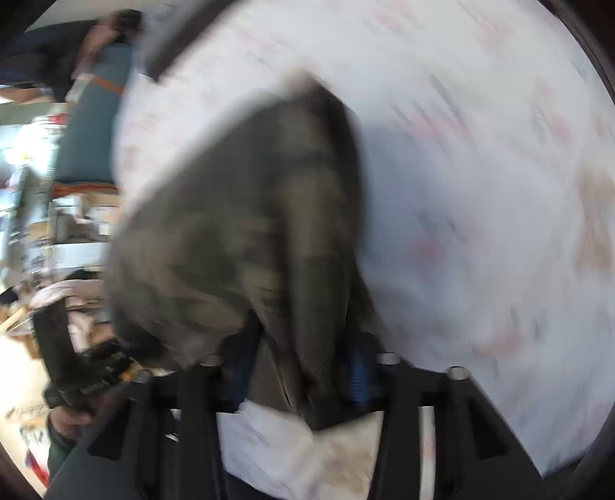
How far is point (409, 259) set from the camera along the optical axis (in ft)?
0.396

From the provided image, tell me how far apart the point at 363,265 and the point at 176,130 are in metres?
0.325

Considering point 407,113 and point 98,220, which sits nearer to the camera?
point 407,113

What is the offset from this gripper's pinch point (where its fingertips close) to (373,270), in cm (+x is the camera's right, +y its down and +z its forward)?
(4.2, -2.8, 0.4)

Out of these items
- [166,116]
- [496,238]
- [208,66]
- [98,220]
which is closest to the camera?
[496,238]

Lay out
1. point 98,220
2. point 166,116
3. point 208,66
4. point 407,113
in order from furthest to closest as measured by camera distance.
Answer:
1. point 98,220
2. point 166,116
3. point 208,66
4. point 407,113

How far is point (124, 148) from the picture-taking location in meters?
0.400

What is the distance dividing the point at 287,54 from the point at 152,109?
34.8 centimetres

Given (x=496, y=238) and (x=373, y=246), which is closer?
(x=496, y=238)

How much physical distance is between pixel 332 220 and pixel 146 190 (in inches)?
14.75

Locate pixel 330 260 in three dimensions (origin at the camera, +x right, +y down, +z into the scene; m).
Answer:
(0.014, 0.002, 0.106)

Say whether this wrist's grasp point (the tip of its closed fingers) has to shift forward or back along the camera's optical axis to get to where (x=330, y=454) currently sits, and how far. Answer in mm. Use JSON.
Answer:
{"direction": "forward", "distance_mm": 25}

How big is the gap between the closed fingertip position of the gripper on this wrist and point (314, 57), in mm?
206

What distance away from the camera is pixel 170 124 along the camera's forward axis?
0.295 metres

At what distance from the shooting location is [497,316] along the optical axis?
3.59 inches

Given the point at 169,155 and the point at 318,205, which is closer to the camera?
the point at 318,205

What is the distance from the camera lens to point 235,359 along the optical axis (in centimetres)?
8.1

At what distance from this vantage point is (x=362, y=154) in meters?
0.135

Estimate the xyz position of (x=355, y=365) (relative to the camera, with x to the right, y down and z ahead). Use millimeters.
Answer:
(21, 41, 81)

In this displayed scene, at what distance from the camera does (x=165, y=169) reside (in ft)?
0.966

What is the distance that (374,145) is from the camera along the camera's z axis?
129mm

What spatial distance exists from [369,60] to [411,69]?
0.033 meters

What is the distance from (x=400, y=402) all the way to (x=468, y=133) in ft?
0.442

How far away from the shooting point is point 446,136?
102mm

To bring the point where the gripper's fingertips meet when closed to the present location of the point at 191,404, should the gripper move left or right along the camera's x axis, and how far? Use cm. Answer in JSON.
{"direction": "left", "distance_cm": 3.4}

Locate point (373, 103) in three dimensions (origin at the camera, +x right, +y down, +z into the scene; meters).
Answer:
(0.049, -0.100, 0.126)

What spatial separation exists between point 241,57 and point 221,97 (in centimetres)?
5.8
